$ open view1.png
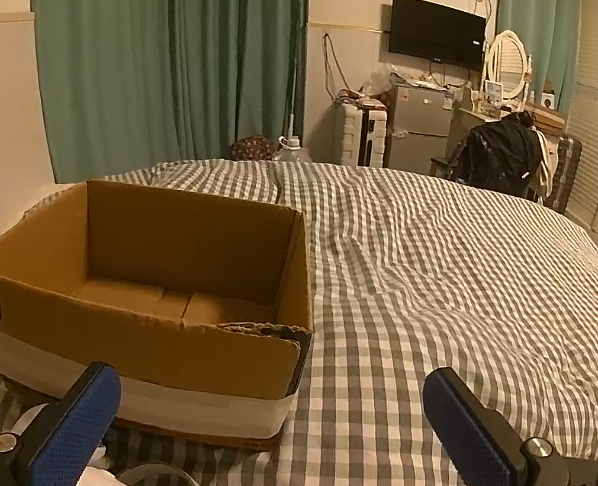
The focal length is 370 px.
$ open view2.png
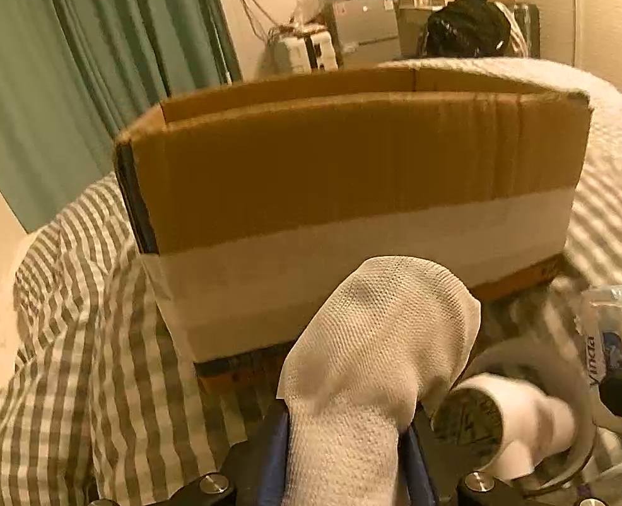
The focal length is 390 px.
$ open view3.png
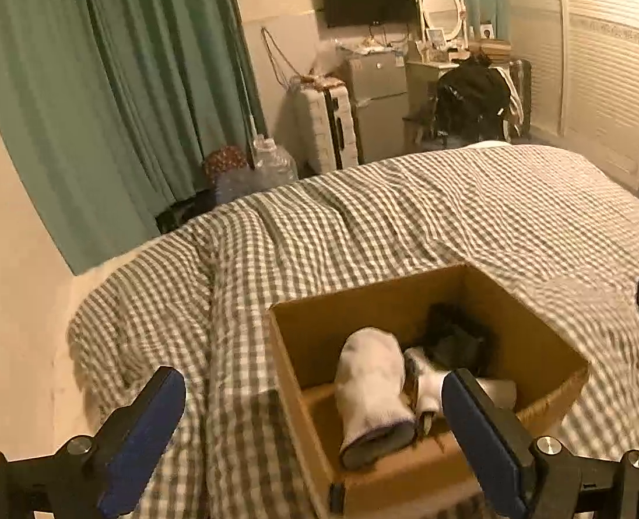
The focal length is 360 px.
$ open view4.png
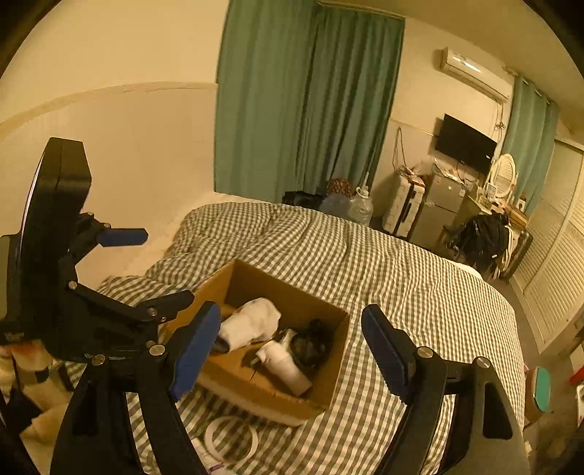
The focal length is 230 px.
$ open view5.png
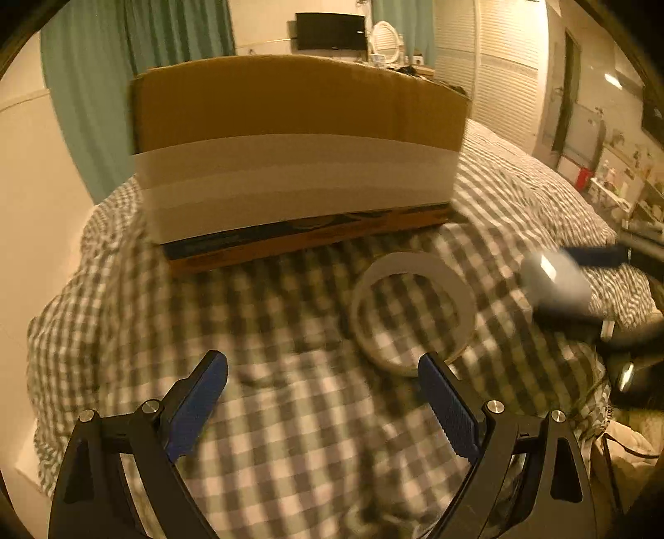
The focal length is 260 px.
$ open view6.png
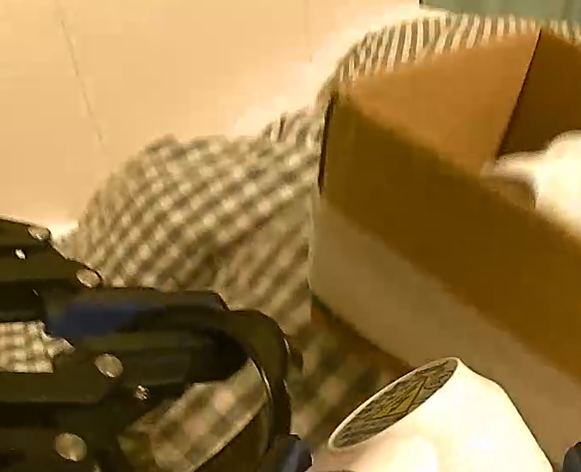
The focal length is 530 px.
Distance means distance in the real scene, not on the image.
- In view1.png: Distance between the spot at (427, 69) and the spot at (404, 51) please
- 10.5 inches
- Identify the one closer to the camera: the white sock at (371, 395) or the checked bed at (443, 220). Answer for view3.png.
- the white sock
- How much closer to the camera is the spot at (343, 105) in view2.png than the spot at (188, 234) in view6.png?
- 11.8 inches
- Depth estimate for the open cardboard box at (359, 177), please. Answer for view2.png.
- 5.5 inches
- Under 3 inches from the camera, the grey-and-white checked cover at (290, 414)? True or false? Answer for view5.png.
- false
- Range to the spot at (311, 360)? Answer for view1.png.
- 11.4 inches
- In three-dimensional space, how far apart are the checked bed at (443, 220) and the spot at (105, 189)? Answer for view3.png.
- 62.2 inches
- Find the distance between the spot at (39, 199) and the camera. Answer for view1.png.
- 36.0 inches
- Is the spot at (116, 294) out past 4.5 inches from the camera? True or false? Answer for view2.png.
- true
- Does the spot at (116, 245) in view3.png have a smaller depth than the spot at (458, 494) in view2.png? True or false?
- false
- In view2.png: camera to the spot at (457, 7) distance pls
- 63.9 inches
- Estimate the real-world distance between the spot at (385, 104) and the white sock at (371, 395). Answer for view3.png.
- 105.3 inches
